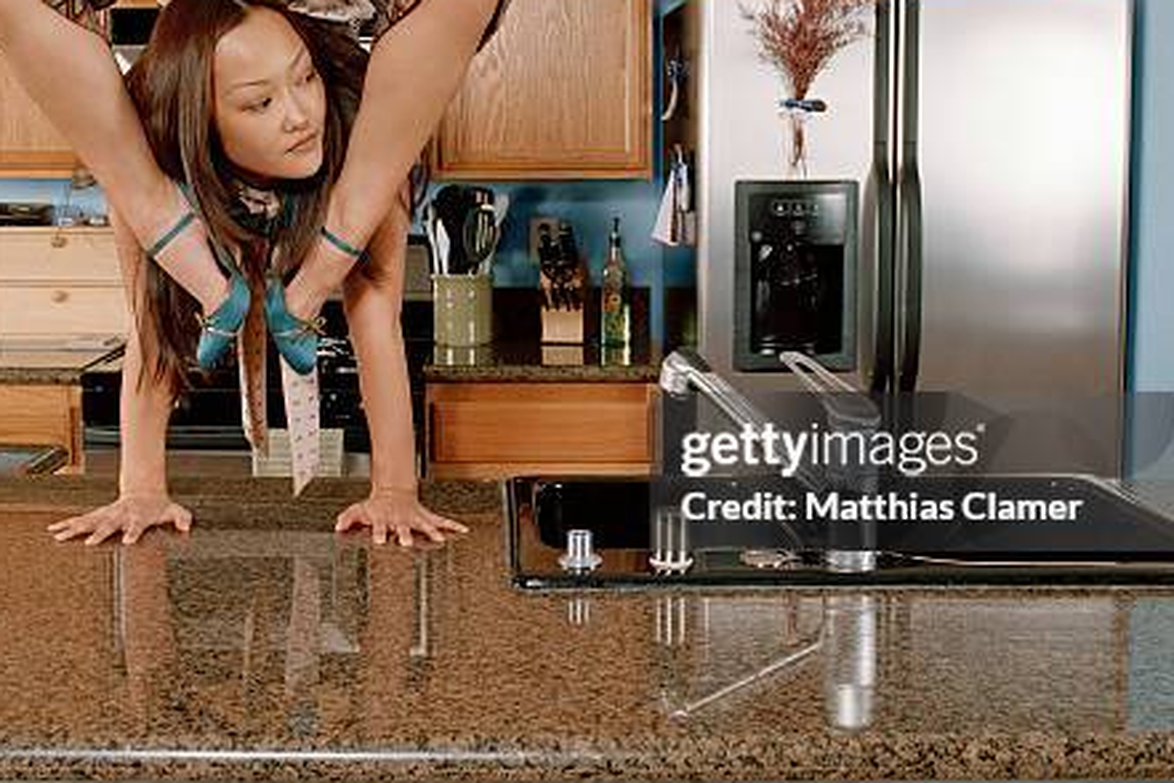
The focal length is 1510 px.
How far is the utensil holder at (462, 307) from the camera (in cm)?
390.8
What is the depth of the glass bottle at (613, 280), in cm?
392.8
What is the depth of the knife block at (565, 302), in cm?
398.6
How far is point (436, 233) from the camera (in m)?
3.96
